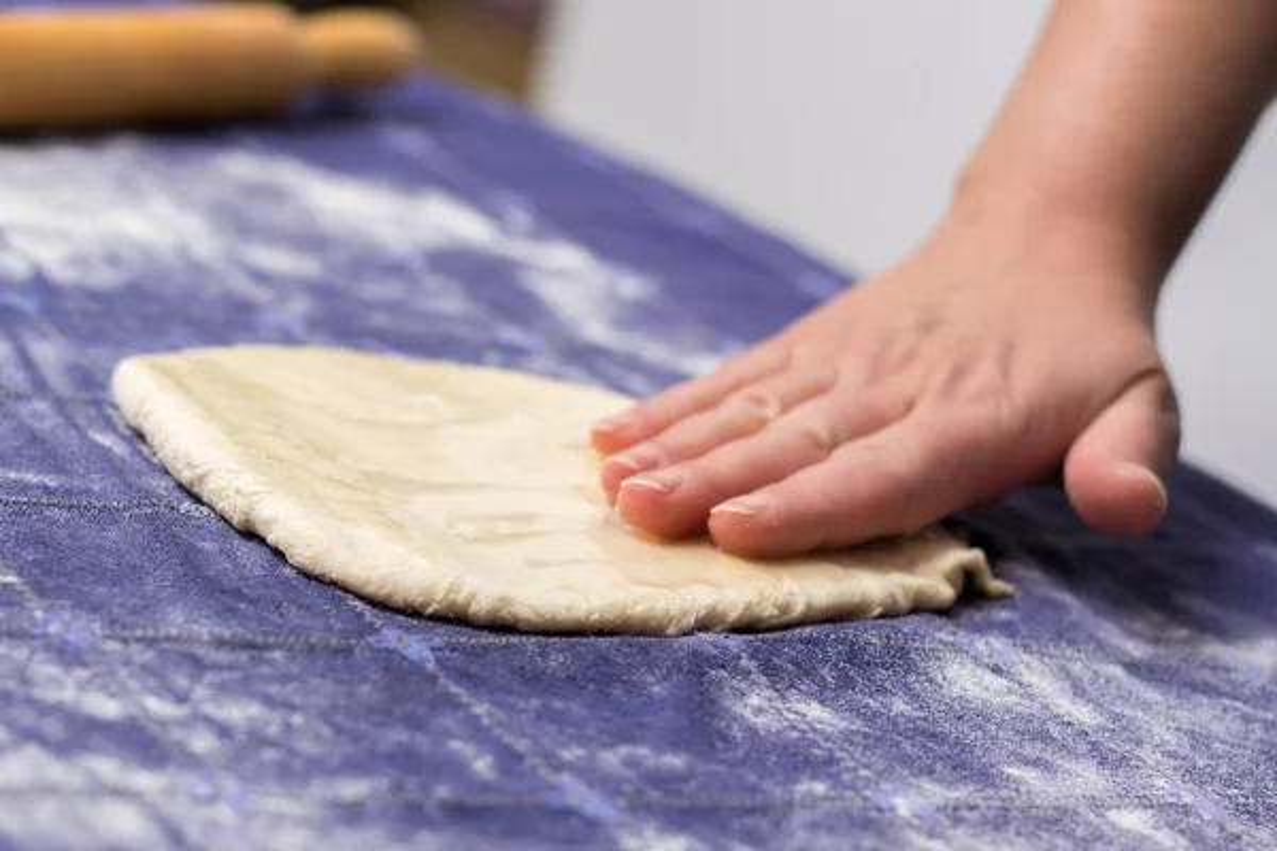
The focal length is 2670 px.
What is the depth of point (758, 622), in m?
0.716
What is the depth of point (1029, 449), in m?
0.808
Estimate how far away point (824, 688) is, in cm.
69.6
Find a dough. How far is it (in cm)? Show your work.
Pixel: (477, 501)
Edges: (120, 398), (1007, 590)
Size in the image = √((1007 − 120)² + (590 − 398)²) = 908 px
Physical size ≈ 25.0 cm
Depth = focal length × physical size ÷ size in the image = 2670 × 25.0 ÷ 908 = 73.5 cm
